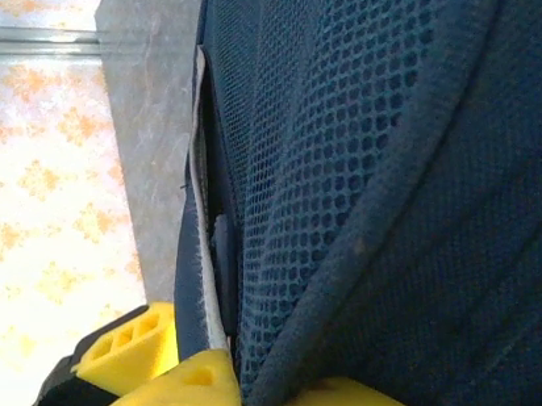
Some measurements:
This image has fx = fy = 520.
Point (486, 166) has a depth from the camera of 6.5cm.
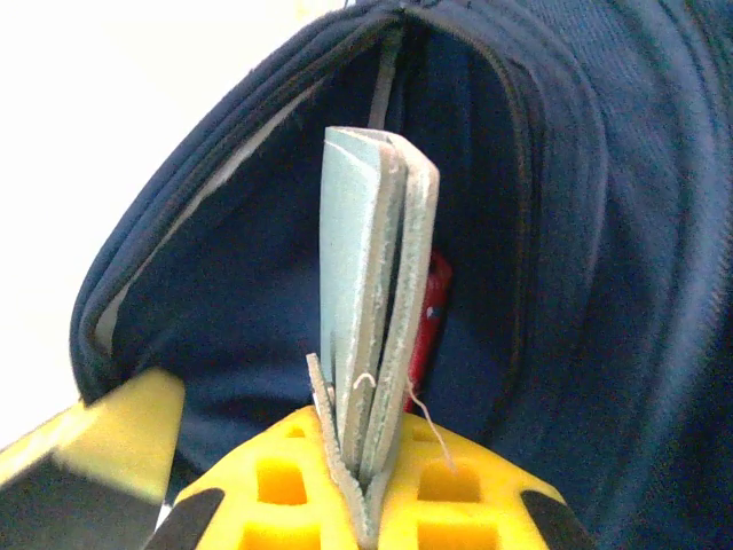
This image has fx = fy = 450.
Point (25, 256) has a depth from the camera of 76.8cm.
